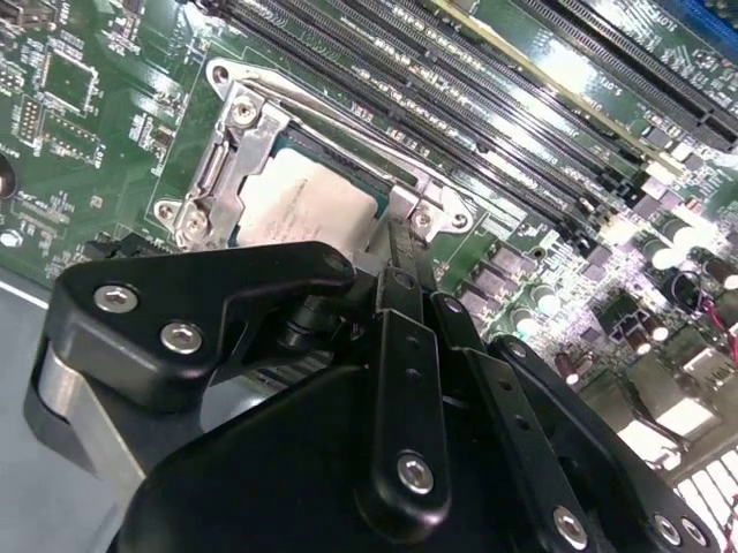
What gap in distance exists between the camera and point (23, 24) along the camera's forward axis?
0.485 ft

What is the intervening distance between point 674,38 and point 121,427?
0.172 meters

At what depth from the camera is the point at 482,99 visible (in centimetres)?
14.5

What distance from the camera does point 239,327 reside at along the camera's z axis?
0.092m

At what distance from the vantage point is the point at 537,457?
3.02 inches

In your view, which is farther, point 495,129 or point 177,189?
point 177,189

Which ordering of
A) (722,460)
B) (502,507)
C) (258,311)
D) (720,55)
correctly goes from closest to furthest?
1. (502,507)
2. (258,311)
3. (720,55)
4. (722,460)

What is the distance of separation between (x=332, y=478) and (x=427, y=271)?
8.4 centimetres

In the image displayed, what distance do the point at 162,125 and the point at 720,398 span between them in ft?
0.743

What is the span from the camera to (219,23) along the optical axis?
14.3 centimetres

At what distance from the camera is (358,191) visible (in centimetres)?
15.7

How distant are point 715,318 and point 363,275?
0.400ft

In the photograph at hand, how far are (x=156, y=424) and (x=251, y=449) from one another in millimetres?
16

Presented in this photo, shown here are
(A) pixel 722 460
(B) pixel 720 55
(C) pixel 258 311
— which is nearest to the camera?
(C) pixel 258 311

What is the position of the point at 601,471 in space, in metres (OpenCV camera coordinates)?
(0.048, 0.040, 0.092)

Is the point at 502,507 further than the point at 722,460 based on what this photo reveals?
No

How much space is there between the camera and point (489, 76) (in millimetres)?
142

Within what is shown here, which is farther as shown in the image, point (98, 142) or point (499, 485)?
point (98, 142)

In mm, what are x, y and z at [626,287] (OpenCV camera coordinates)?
(100, 5, 174)

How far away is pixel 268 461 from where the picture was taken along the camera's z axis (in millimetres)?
63

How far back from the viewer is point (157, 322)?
0.070 meters

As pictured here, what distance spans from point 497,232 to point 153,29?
13.4cm

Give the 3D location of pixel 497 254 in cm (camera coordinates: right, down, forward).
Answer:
(4.7, -0.7, 16.6)
